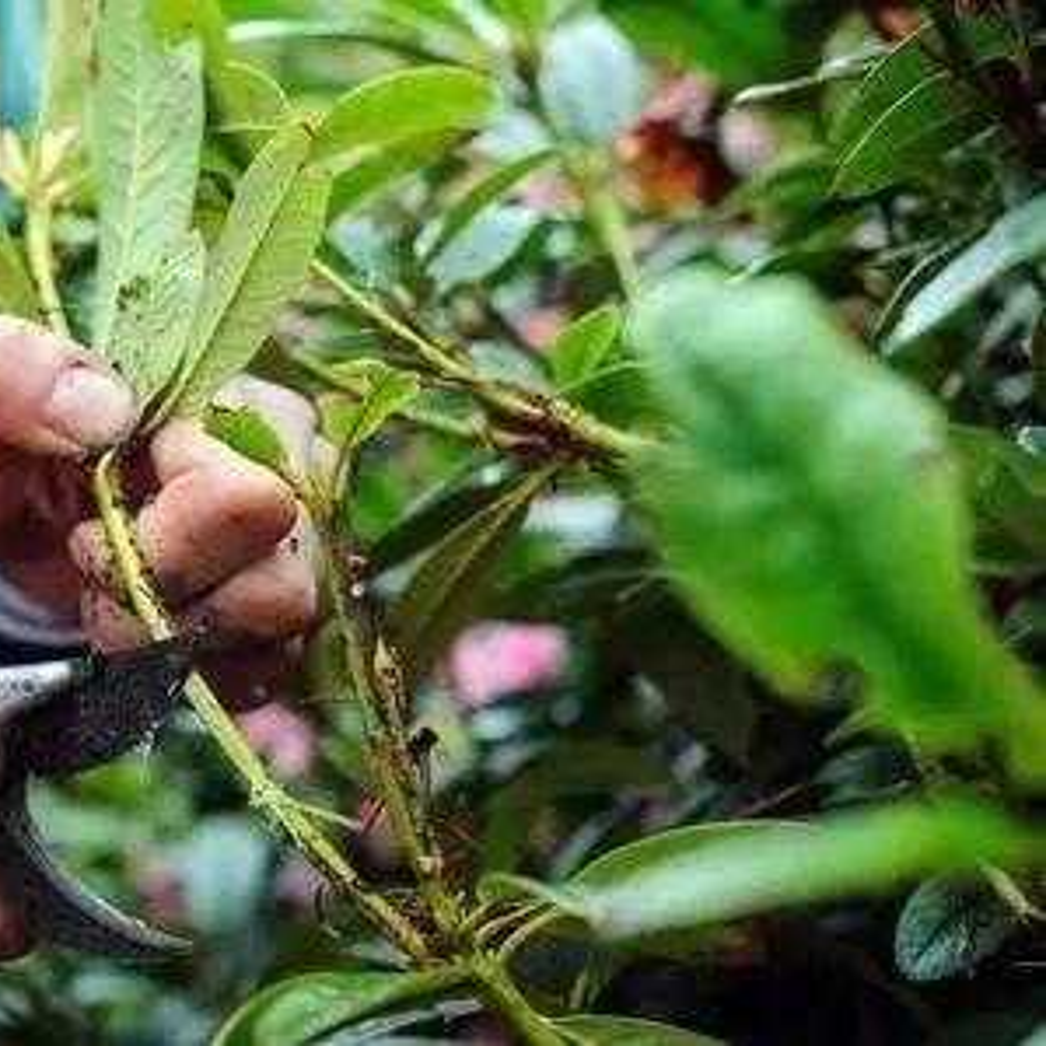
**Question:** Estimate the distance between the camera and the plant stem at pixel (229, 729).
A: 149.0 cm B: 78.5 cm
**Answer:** B

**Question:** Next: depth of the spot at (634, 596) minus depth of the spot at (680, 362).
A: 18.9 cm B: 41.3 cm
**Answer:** B

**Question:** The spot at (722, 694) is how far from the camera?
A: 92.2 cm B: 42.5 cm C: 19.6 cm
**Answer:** A

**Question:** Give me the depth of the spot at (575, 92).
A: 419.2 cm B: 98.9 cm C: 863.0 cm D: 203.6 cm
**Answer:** B

